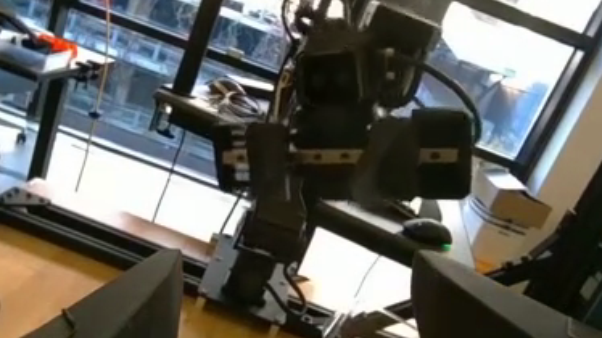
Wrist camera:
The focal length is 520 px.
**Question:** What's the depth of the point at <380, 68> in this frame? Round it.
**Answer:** 0.43 m

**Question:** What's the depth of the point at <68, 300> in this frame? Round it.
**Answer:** 0.60 m

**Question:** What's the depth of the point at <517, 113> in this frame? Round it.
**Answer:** 3.66 m

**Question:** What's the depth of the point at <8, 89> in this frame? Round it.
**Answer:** 2.91 m

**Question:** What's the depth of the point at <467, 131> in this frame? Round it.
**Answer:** 0.38 m

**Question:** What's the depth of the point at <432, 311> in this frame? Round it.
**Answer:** 0.09 m

